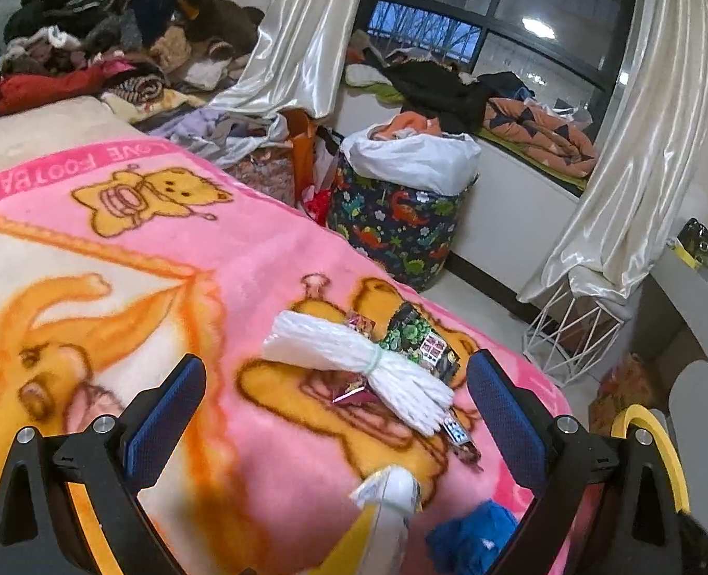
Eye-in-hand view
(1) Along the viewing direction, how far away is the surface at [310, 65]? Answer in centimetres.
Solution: 127.0
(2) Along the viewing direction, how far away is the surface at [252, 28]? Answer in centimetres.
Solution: 120.2
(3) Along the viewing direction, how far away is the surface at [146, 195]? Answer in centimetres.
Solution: 34.6
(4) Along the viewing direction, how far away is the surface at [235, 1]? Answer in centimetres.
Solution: 124.3
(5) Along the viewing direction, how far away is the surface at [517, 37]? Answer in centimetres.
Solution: 136.7
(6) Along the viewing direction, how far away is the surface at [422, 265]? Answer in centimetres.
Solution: 119.0
